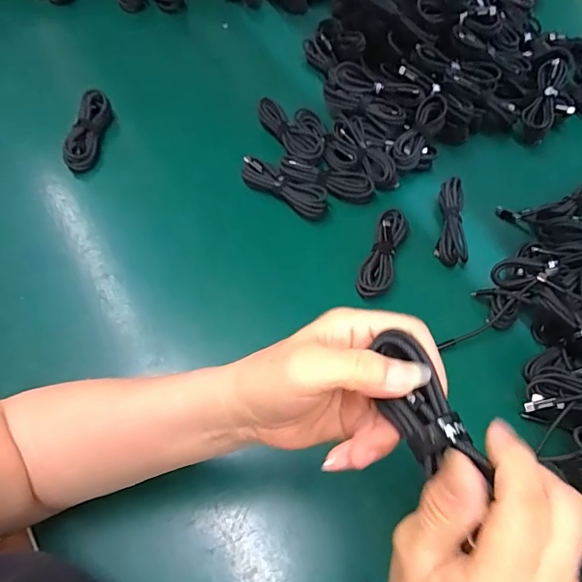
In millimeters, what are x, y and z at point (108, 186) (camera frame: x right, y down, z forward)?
(-207, -114, 592)

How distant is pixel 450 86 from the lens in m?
0.594

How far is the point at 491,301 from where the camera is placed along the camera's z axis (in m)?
0.458

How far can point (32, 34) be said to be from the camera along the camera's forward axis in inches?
29.66

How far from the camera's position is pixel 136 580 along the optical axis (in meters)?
0.345

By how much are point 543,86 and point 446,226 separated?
0.274m

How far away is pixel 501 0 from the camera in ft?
2.241

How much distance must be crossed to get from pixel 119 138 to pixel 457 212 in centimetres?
42.3

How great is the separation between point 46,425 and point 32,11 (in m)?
0.697

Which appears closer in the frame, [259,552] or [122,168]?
[259,552]

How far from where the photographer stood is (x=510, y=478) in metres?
0.157

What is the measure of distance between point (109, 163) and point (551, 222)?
0.518 meters

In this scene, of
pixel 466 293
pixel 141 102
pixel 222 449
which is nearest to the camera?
pixel 222 449

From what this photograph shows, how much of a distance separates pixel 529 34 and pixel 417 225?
36.4 centimetres

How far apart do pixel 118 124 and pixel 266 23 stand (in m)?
0.282

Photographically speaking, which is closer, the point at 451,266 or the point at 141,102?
the point at 451,266

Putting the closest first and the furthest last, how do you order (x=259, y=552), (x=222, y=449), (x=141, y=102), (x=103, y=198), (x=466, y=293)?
(x=222, y=449) → (x=259, y=552) → (x=466, y=293) → (x=103, y=198) → (x=141, y=102)

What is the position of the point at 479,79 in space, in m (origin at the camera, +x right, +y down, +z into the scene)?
(0.247, -0.266, 0.614)

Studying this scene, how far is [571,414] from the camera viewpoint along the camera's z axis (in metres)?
0.363

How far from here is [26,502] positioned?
1.042ft

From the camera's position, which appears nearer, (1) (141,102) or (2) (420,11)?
(2) (420,11)

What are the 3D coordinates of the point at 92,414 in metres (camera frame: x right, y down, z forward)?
(-0.124, 0.081, 0.304)

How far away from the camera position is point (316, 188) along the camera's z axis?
550mm
